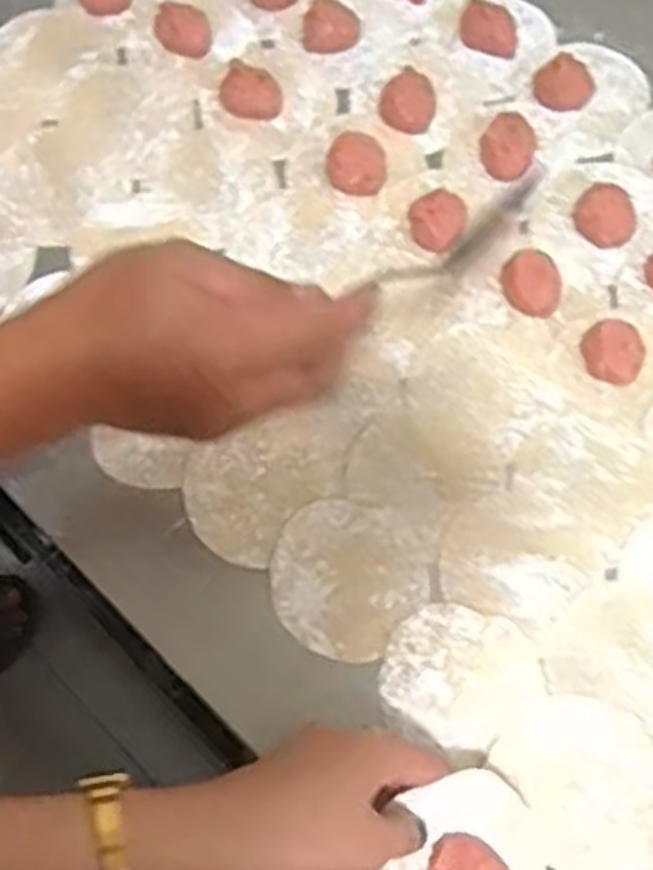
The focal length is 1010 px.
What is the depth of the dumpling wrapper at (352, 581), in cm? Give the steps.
Opposite edges: (268, 575), (432, 575)
Actual span ≈ 8.5 cm
Span in the image = 432 - 268 = 164 px
Depth = focal length · actual span / span in the image = 1010 · 8.5 / 164 = 52.3 cm
